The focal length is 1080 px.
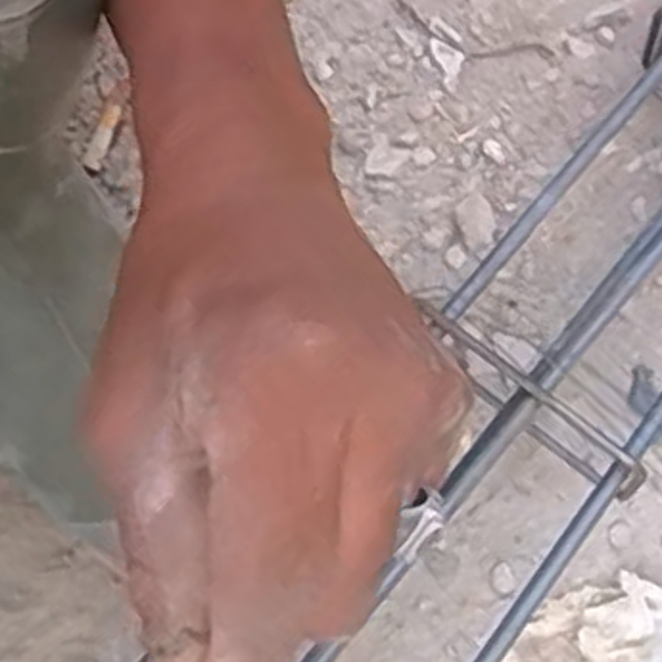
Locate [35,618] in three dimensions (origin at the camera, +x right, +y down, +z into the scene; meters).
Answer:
(-0.126, 0.123, 0.497)

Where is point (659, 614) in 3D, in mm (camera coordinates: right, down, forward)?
(144, 124, 474)

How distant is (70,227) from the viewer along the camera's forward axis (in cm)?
47.1

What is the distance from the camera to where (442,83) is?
565mm

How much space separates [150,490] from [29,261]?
0.24m

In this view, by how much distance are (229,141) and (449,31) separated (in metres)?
0.34

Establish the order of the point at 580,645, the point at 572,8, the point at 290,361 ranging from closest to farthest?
the point at 290,361 → the point at 580,645 → the point at 572,8

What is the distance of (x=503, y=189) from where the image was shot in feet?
1.80

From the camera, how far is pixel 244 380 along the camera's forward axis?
0.704 feet

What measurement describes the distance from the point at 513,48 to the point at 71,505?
321 millimetres

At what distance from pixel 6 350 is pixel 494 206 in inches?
9.50

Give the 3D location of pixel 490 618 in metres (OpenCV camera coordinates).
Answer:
(0.071, 0.127, 0.487)

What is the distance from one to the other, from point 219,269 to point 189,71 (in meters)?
0.07

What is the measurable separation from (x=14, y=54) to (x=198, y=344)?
95 millimetres

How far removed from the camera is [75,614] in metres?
0.50

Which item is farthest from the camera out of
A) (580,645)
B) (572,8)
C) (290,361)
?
(572,8)

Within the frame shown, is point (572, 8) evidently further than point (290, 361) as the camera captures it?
Yes

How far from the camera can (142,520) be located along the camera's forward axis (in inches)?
9.34

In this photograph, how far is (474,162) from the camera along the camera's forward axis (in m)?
0.55

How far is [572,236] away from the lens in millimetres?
534

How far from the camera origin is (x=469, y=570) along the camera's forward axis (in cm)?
49.4
